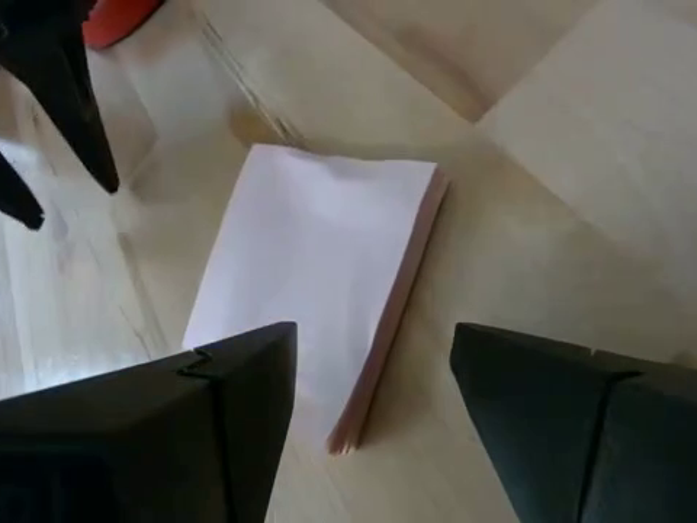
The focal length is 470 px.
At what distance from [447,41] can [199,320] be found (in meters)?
0.110

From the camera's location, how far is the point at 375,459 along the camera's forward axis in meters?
0.110

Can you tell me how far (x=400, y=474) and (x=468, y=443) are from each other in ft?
0.059

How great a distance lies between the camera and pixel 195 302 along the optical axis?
154 millimetres

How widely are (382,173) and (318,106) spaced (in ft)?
0.117

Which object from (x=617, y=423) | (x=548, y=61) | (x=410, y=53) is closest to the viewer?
(x=617, y=423)

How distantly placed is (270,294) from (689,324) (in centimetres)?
9.9

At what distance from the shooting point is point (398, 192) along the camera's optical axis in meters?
0.120

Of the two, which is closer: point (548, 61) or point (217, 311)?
point (548, 61)

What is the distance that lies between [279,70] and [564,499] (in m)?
0.142

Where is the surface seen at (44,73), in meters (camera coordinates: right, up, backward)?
(-0.114, 0.071, -0.174)

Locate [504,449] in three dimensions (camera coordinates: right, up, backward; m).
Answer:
(0.030, -0.036, -0.089)

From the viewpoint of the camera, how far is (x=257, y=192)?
148 mm

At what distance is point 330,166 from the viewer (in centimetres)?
13.4

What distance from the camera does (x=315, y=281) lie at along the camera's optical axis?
12.9cm

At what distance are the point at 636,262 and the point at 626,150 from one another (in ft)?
0.075

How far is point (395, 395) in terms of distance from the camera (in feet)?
0.363

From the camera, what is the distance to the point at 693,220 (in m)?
0.086

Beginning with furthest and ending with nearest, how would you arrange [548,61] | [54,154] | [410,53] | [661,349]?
1. [54,154]
2. [410,53]
3. [548,61]
4. [661,349]

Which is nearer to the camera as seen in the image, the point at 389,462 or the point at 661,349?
the point at 661,349

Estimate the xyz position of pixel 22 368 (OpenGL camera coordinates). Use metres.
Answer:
(-0.154, -0.050, -0.217)

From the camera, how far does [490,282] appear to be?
10.4 cm

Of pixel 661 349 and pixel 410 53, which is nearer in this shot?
pixel 661 349
